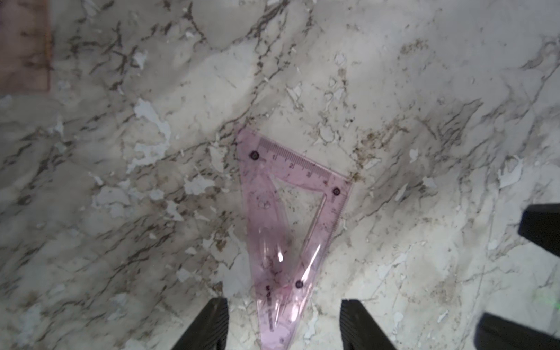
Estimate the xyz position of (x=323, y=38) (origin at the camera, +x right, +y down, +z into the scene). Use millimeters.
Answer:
(22, -65, 119)

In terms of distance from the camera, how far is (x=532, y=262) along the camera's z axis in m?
0.170

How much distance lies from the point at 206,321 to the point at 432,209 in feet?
0.456

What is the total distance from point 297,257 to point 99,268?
0.091 metres

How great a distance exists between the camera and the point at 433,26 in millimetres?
134

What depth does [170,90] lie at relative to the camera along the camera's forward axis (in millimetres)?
104

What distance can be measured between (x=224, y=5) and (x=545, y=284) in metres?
0.283

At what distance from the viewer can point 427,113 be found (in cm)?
13.7

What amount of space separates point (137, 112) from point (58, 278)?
0.073 meters

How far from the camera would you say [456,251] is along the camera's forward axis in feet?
0.494

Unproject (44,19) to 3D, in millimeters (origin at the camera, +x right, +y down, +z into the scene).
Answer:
(-91, -56, 92)

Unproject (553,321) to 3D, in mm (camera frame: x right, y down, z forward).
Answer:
(220, 110, 182)

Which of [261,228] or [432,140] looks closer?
[261,228]

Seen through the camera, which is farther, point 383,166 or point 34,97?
point 383,166

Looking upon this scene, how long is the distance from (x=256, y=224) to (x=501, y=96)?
17.5 centimetres

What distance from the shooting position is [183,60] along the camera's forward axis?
0.104m

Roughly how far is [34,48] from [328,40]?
0.124 m

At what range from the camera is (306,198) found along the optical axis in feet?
0.403

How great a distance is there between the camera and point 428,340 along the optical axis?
0.493 ft

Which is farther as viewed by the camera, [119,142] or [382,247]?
[382,247]

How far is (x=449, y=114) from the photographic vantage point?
0.141 m
